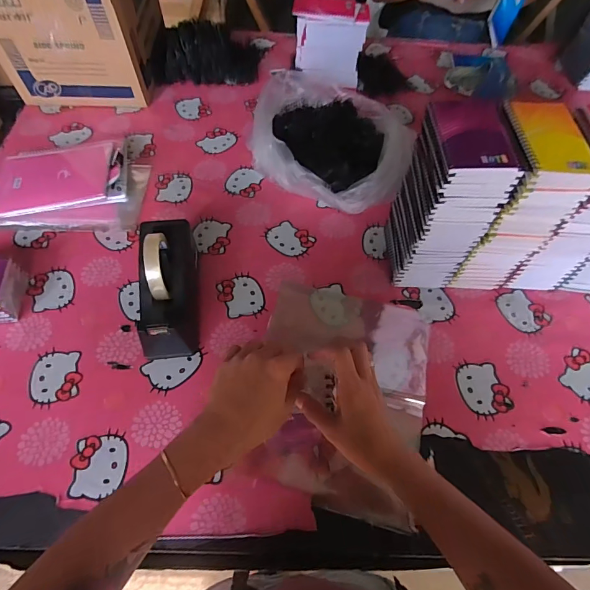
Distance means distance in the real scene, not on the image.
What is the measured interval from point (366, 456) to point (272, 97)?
2.323 ft

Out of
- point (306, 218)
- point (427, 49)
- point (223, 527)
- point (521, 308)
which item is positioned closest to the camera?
point (223, 527)

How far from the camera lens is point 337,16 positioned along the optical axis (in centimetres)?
84.3

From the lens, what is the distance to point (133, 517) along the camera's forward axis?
323 millimetres

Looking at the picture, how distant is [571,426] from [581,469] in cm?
5.8

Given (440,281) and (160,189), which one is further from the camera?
(160,189)

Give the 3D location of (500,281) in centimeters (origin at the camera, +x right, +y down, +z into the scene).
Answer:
(35.3, -2.4, 67.1)

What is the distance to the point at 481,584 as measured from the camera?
348 millimetres

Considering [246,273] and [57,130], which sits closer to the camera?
[246,273]

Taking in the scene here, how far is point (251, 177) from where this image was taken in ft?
2.662

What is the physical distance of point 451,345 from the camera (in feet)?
2.070

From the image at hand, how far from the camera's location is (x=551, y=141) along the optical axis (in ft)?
1.614

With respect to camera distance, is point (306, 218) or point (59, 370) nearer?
point (59, 370)

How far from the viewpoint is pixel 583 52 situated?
1.015 metres

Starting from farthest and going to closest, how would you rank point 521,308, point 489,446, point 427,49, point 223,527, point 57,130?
point 427,49 → point 57,130 → point 521,308 → point 489,446 → point 223,527

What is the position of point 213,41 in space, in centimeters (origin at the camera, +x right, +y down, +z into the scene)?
(-19.3, -60.5, 93.0)

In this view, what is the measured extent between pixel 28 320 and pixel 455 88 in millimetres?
1064

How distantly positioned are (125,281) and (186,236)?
0.149 metres

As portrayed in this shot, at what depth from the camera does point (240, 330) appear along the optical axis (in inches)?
24.95

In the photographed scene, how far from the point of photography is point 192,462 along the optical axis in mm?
340

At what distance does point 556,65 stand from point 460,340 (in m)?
0.981

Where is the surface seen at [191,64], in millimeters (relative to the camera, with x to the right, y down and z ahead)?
(-248, -554, 936)

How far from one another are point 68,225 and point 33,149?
231 mm
